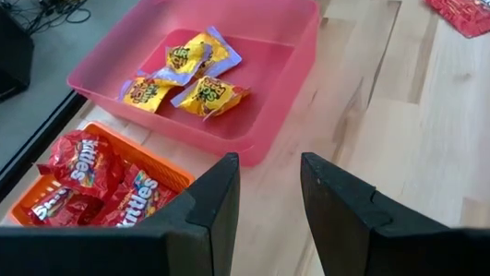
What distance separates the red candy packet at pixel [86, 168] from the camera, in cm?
Approx. 26.3 centimetres
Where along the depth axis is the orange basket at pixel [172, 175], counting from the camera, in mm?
Approx. 256 millimetres
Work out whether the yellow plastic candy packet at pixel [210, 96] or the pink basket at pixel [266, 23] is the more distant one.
The pink basket
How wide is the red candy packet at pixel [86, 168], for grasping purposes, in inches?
Approx. 2.8 inches
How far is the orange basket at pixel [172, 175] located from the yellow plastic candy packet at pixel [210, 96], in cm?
Approx. 9.8 centimetres
